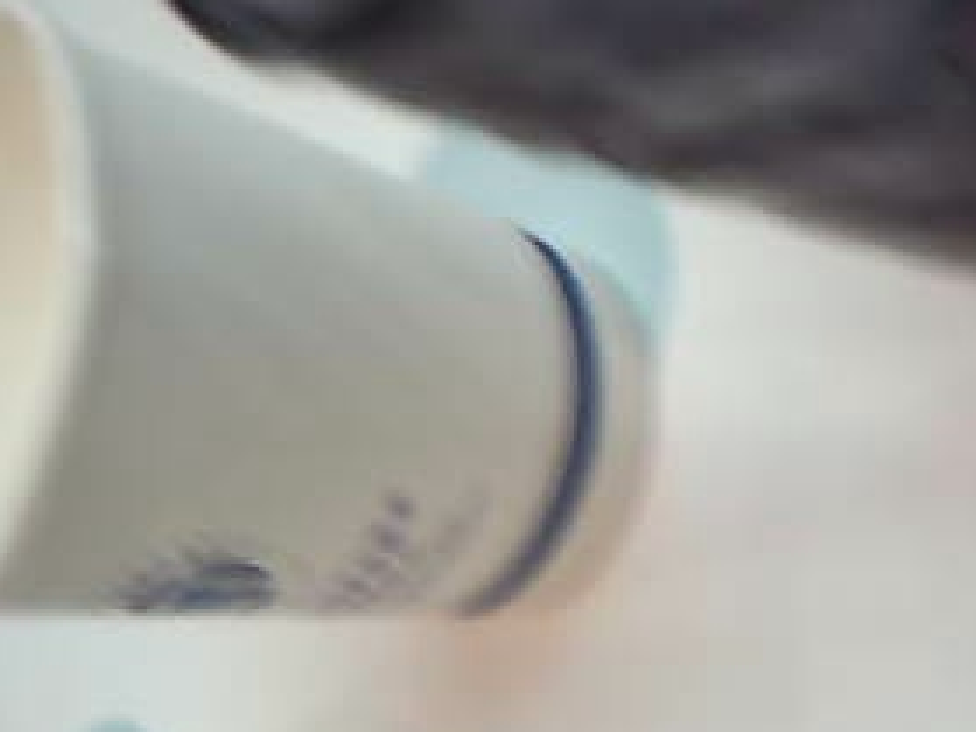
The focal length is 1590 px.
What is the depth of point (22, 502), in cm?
16.0
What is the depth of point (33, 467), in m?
0.158
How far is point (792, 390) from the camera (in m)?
0.192
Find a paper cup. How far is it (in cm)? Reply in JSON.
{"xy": [190, 362], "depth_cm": 16.4}
